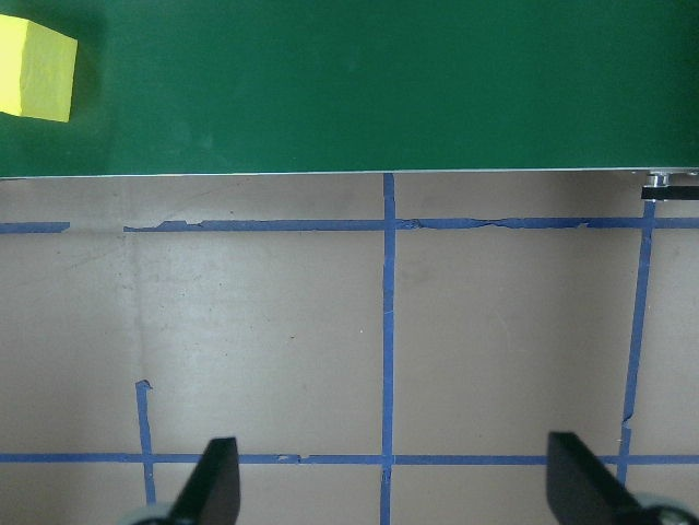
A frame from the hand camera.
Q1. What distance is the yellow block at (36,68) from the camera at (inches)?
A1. Somewhere near 13.7 in.

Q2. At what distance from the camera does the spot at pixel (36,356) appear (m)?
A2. 0.506 m, roughly.

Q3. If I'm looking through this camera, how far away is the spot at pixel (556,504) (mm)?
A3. Depth: 139 mm.

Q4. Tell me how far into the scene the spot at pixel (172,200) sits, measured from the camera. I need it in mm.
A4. 473 mm from the camera.

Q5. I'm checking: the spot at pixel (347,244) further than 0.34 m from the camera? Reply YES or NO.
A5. YES

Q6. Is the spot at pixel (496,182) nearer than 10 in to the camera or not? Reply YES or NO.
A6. NO

